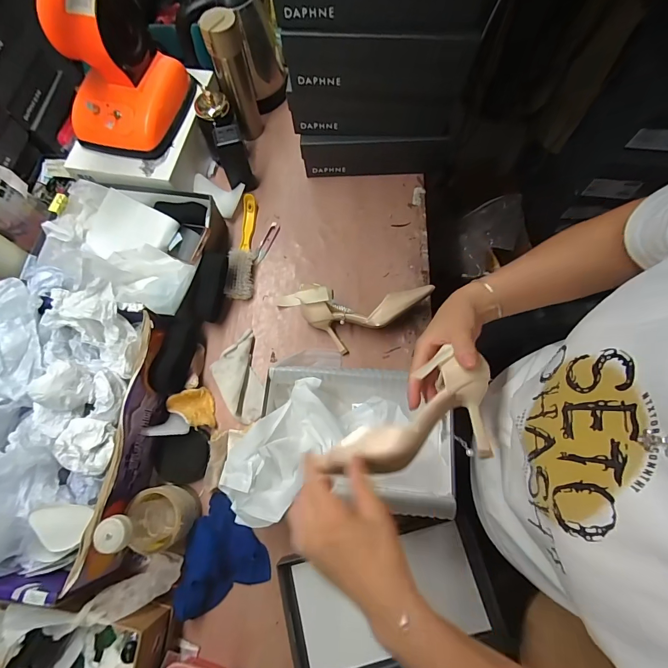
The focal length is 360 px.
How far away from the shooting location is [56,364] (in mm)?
527

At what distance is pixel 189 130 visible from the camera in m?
0.730

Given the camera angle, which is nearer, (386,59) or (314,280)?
(386,59)

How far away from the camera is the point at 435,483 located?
1.837 feet

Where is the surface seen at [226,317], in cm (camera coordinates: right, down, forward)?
(-21.3, -3.2, 72.2)

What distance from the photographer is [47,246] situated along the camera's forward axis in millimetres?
686

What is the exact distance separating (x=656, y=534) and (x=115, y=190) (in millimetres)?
901

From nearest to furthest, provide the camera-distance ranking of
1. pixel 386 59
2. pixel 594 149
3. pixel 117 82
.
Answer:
pixel 386 59 < pixel 117 82 < pixel 594 149

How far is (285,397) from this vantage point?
645 mm

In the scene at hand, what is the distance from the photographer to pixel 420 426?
383mm

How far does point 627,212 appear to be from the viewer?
396 mm

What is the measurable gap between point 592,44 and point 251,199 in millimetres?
806

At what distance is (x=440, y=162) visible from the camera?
908mm

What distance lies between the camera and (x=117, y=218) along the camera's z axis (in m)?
0.745

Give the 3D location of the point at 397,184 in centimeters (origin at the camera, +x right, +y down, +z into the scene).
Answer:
(13.9, -32.8, 80.1)

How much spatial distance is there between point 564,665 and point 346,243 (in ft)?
2.690

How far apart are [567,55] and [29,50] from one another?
3.732 feet

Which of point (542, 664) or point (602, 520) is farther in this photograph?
point (542, 664)

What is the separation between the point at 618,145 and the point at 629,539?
0.788 meters

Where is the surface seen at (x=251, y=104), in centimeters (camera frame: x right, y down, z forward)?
(-18.5, -51.7, 82.0)

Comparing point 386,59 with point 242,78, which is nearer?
point 386,59

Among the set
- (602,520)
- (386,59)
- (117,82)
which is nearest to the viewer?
(602,520)

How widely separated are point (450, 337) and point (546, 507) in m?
0.193
